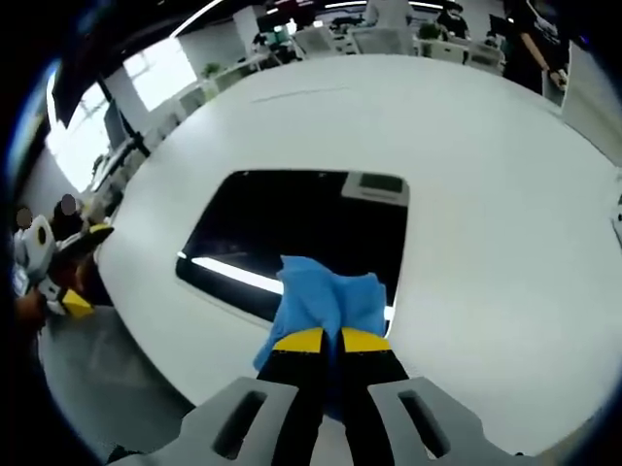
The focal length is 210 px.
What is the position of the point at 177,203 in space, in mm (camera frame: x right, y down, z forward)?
(-233, -56, 266)

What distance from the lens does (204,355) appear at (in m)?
0.136

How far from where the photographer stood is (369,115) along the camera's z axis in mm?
275

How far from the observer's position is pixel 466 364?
9.6 cm

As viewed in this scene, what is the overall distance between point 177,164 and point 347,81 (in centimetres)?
45.3

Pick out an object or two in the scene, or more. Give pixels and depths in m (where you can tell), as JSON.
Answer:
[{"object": "white table", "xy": [466, 175], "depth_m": 0.178}, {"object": "dark rectangular mirror", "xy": [292, 228]}, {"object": "blue cleaning cloth", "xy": [326, 296], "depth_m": 0.116}]

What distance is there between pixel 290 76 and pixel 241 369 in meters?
0.805

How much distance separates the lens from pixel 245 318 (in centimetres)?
14.9

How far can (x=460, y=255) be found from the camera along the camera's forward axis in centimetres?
13.9

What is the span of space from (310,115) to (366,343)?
0.348 meters

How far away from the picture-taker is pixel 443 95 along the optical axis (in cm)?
29.5

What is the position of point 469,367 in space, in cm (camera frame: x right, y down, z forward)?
(10.3, 9.1, 9.4)

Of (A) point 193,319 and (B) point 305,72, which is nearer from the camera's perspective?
(A) point 193,319

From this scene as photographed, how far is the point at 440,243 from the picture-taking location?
0.487ft

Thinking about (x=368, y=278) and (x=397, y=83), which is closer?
(x=368, y=278)

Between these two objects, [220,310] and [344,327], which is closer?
[344,327]

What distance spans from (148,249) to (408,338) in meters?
0.347

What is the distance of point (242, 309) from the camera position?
0.149 m
